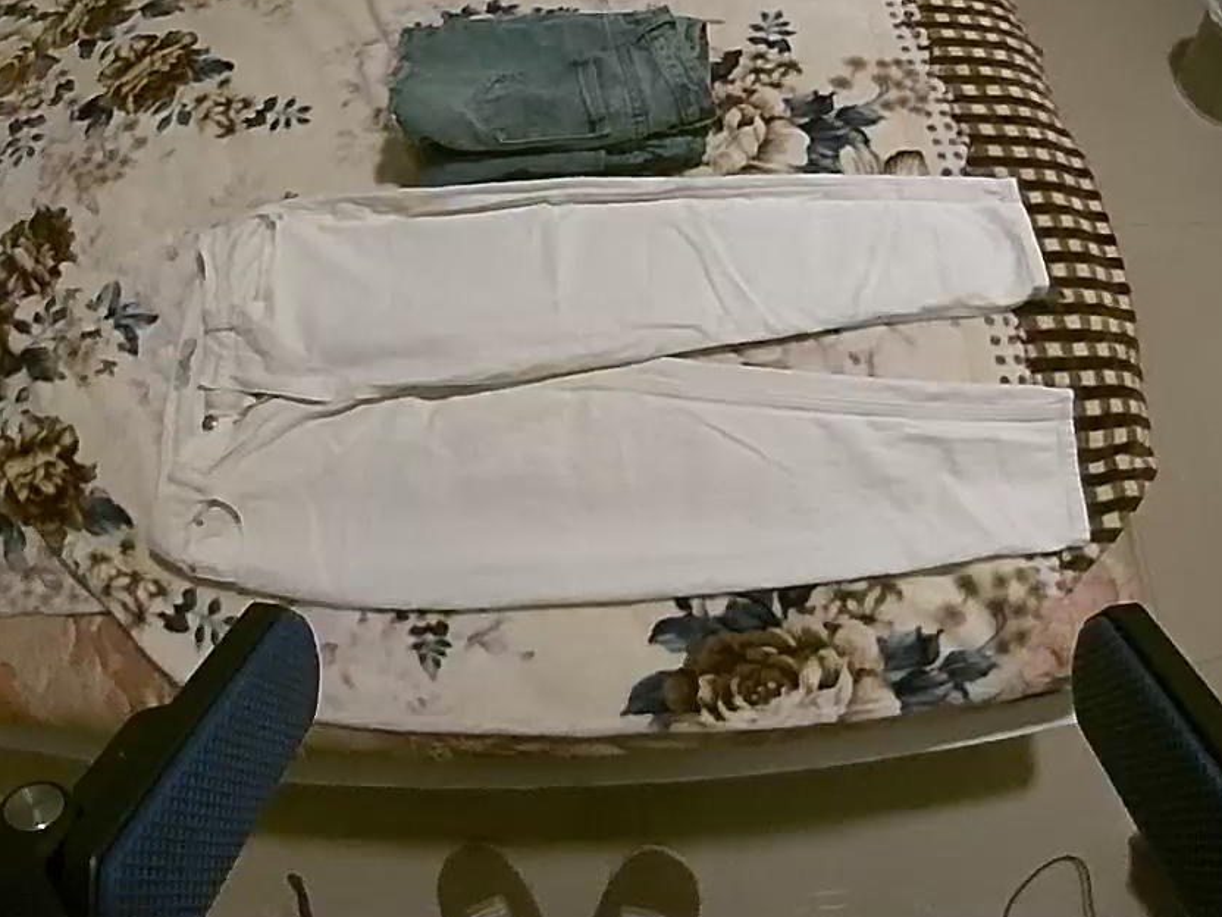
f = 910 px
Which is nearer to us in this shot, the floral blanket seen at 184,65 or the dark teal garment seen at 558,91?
the dark teal garment
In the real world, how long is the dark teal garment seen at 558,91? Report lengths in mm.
317 mm
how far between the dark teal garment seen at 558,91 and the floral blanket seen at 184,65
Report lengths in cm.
55.4 cm
